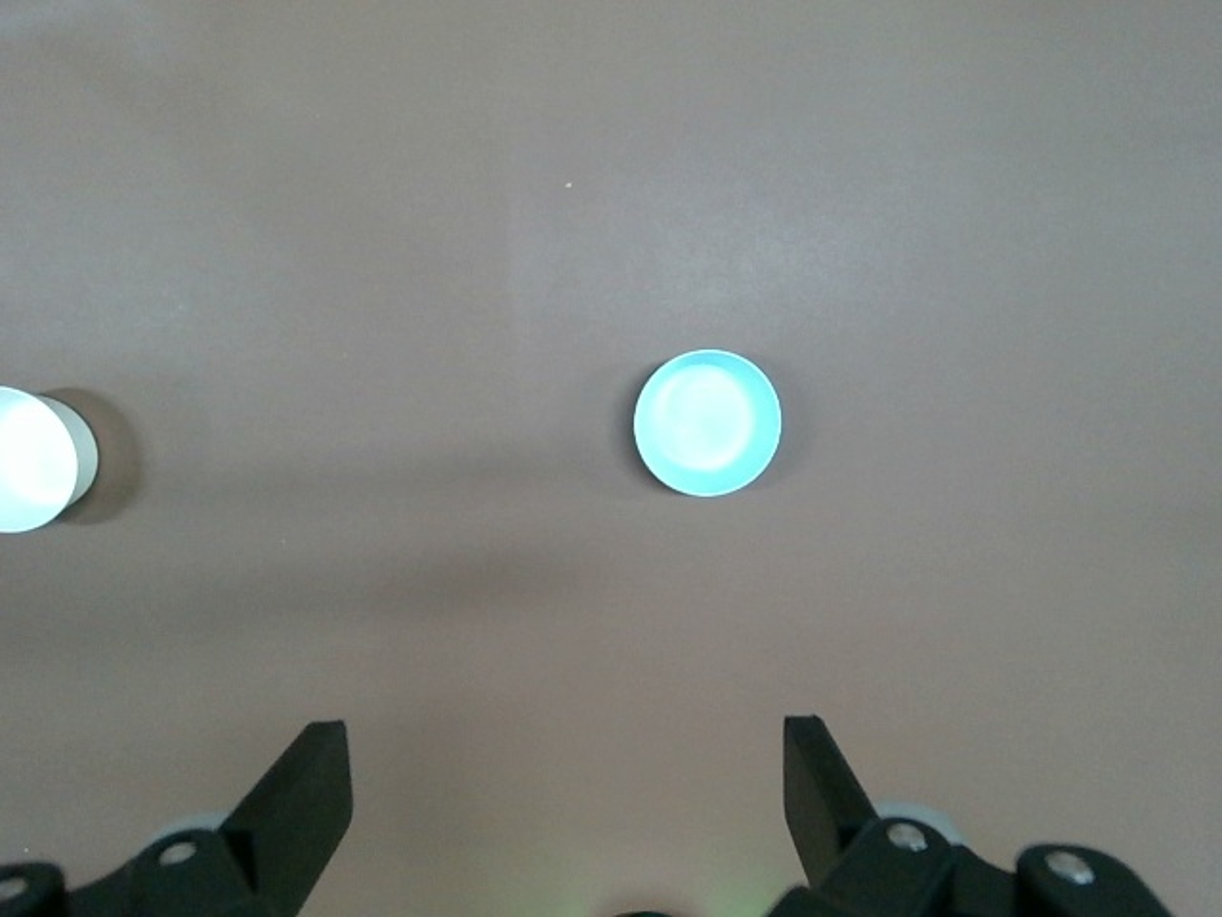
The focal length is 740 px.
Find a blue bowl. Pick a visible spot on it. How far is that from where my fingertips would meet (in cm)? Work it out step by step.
Where the fingertips would meet: pixel (567, 730), depth ≈ 16.4 cm
Blue bowl: pixel (707, 425), depth ≈ 62.8 cm
Ahead = object depth - fingertip depth = 62.8 - 16.4 = 46.4 cm
Right of the fingertips ≈ 8.8 cm
Down from the fingertips ≈ -9.1 cm
Total distance = √(ahead² + right² + down²) = √(46.4² + 8.8² + (-9.1)²) = 48.1 cm
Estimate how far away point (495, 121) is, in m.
0.60
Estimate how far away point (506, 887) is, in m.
0.72
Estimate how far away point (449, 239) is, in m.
0.62
